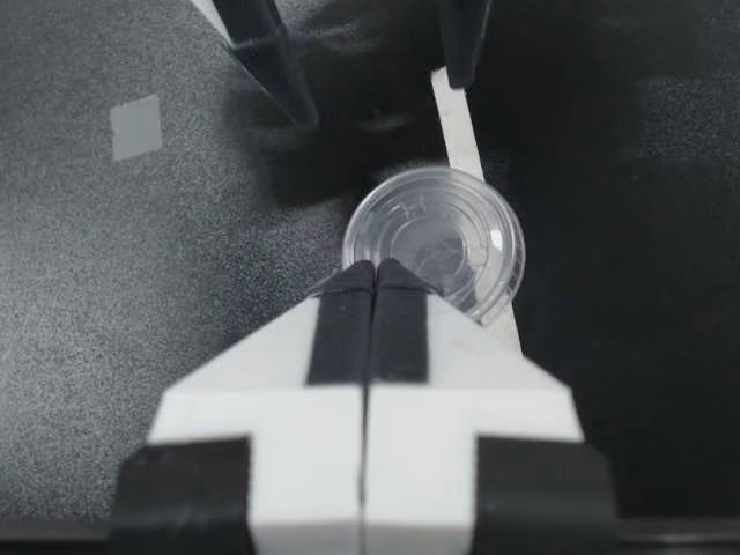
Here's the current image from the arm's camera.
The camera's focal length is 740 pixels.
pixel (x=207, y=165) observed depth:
0.25 meters
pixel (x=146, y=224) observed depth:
0.25 meters
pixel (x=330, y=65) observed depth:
0.25 meters
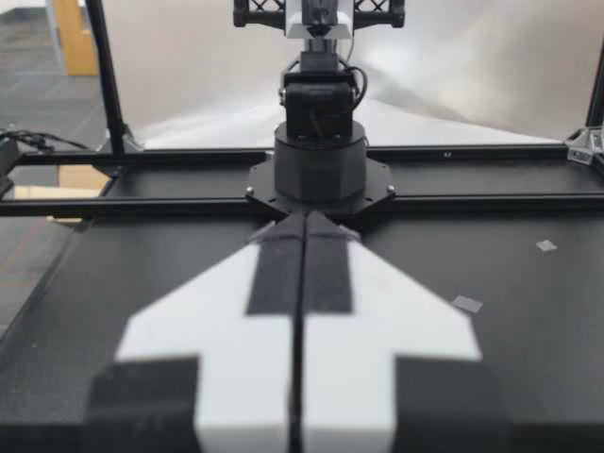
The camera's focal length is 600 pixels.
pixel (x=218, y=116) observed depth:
1.11 meters
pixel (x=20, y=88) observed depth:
3.31 meters
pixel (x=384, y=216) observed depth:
0.82 meters
